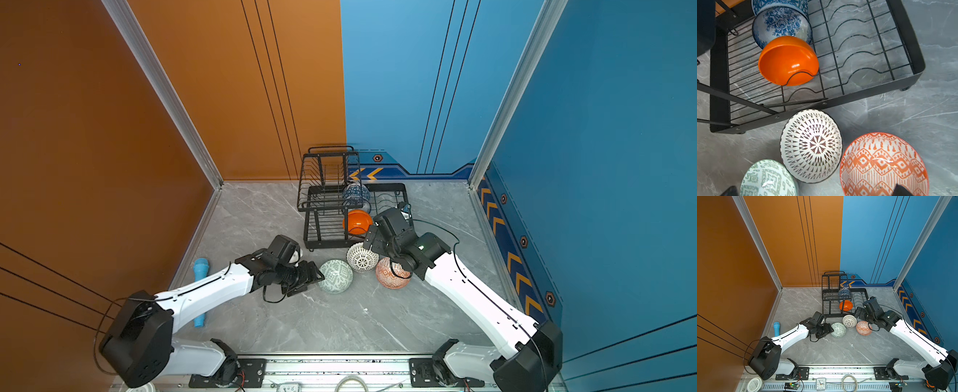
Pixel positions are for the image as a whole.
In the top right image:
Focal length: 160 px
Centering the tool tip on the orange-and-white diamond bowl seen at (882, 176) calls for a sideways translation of 12 cm to the right.
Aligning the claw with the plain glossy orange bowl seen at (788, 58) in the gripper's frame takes 5 cm to the left and 2 cm up.
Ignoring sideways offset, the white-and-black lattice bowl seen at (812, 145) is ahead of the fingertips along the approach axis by 18 cm.
